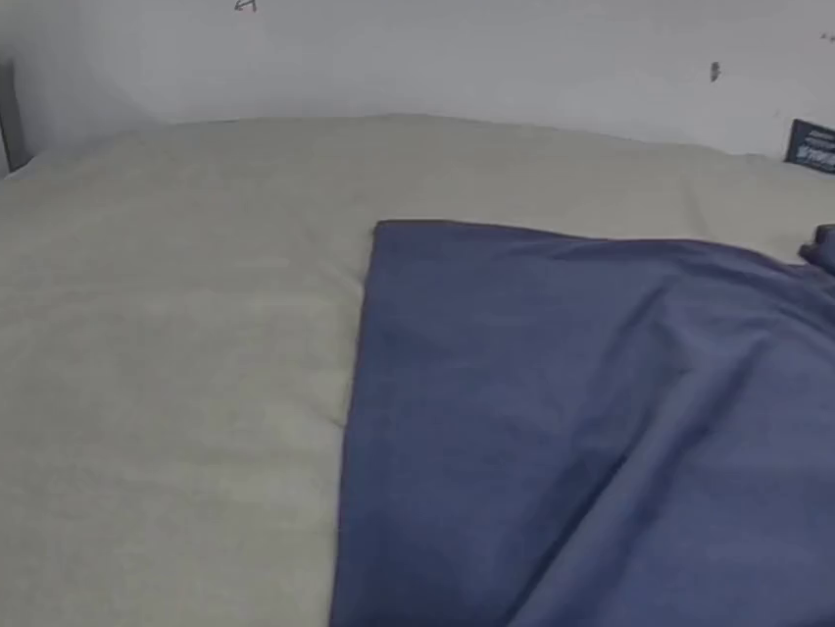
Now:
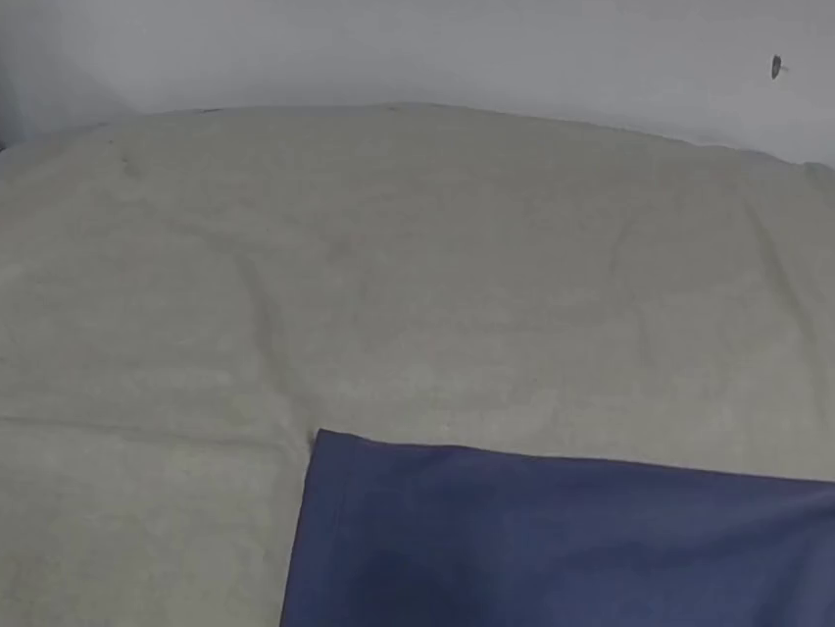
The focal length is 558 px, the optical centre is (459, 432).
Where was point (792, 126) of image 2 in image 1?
[732, 122]
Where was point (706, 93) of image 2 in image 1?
[654, 98]
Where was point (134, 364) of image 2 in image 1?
[213, 258]
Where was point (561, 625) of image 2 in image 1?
[521, 367]
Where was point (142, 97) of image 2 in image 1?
[164, 110]
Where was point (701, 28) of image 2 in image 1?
[647, 42]
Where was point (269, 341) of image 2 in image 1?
[313, 244]
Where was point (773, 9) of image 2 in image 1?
[710, 21]
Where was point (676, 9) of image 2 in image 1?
[625, 26]
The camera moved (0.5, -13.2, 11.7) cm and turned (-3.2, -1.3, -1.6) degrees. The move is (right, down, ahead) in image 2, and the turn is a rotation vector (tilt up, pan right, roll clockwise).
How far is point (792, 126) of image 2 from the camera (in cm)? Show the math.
Match in image 1: (732, 122)
Lens distortion: too large to triangulate
Depth ≈ 84.3 cm
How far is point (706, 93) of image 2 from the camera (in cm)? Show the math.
Match in image 1: (654, 98)
Lens distortion: too large to triangulate
Depth ≈ 82.6 cm
